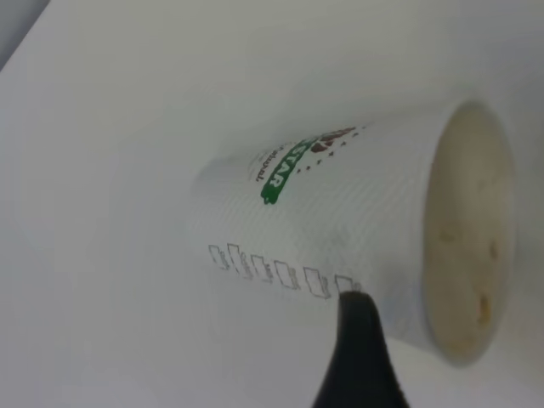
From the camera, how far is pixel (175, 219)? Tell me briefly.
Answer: Depth: 322 mm.
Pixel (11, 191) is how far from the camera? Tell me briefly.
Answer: Somewhere near 404 mm.
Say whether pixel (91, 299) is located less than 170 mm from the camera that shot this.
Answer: Nope
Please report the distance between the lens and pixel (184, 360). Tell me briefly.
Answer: 328 mm.
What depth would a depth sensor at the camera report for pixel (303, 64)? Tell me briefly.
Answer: About 268 mm from the camera.
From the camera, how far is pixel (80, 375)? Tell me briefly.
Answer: About 381 mm.
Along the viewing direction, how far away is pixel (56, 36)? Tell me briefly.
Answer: 364 mm.
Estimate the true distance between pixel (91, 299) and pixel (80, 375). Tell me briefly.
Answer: I'd say 60 mm.
